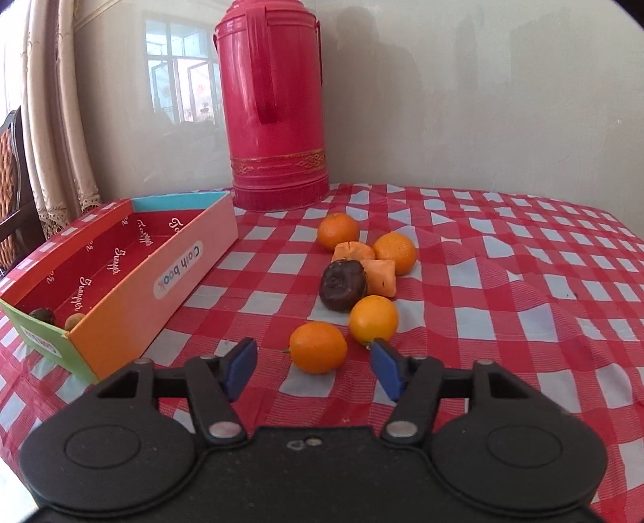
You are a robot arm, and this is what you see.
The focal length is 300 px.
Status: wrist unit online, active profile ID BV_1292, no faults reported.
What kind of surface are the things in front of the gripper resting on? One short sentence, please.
They are resting on a table covered with a red and white checked cloth.

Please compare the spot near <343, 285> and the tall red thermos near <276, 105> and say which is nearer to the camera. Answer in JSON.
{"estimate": "spot near <343, 285>"}

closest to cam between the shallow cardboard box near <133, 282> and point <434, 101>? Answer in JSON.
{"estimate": "shallow cardboard box near <133, 282>"}

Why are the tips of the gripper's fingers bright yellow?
They aren't yellow; they're blue.

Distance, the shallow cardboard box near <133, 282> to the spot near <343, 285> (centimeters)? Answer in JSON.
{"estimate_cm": 14.9}

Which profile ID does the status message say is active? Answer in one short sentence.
The active profile ID is BV_1292.

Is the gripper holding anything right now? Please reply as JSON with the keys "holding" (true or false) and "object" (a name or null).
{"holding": false, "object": null}

